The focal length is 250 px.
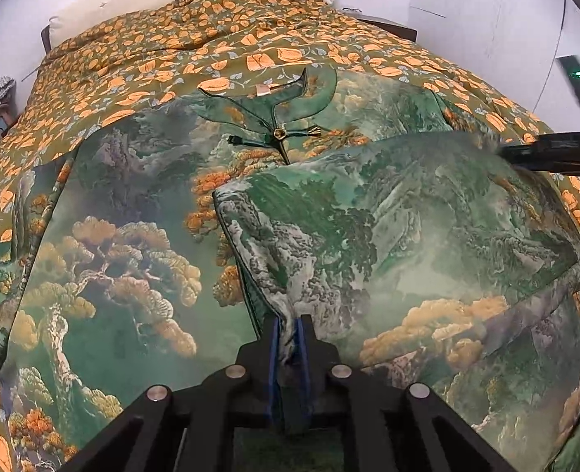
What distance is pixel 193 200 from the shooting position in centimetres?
15.8

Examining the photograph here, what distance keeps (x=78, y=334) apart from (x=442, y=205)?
0.741ft

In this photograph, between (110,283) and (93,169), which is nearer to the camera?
(110,283)

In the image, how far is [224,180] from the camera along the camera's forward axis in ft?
0.562

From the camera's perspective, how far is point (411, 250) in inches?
4.55

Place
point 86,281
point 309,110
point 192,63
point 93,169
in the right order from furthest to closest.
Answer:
point 192,63 → point 309,110 → point 93,169 → point 86,281

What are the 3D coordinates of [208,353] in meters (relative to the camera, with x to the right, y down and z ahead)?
(-0.037, 0.054, 0.103)

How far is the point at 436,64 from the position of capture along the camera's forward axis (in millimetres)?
424

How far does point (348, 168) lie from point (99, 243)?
0.534ft

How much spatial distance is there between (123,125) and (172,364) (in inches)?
8.46

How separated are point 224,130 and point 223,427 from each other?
21.1 cm

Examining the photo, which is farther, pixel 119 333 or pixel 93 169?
pixel 93 169

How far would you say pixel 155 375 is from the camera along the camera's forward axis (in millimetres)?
94

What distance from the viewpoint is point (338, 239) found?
11.9 cm

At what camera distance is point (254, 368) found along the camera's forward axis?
7.5cm

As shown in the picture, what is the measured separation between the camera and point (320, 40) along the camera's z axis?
48.0 centimetres

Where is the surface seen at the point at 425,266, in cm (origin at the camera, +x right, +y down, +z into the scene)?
(6.6, 1.4, 11.0)

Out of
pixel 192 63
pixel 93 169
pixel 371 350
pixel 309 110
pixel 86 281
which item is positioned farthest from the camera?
pixel 192 63

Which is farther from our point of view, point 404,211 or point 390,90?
point 390,90

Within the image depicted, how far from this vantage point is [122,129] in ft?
0.601

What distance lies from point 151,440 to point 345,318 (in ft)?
0.273

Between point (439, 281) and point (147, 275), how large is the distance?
0.152 meters

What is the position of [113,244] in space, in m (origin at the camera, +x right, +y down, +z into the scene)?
(-0.110, 0.003, 0.130)
